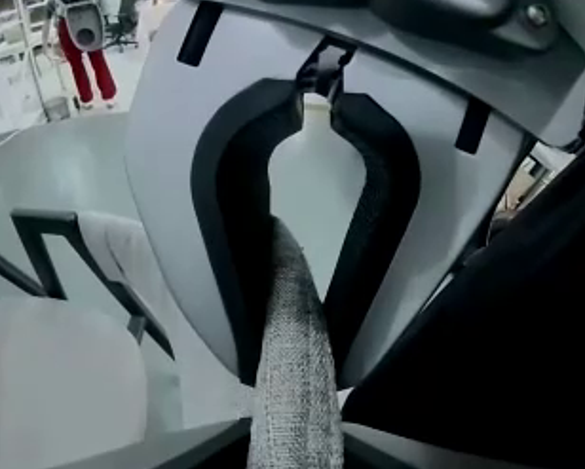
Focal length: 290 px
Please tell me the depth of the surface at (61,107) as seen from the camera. Depth: 83.5 in.
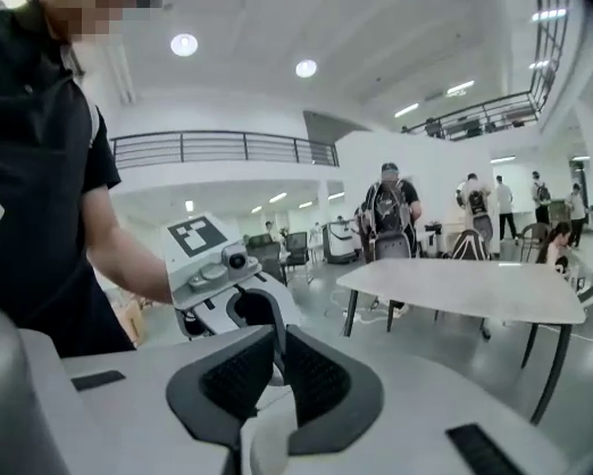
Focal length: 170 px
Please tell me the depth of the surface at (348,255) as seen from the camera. Depth: 176.4 in.
